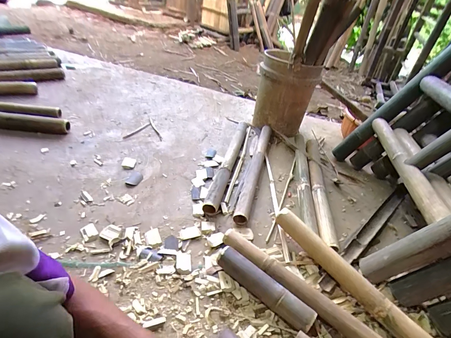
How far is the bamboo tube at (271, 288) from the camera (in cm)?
65.5
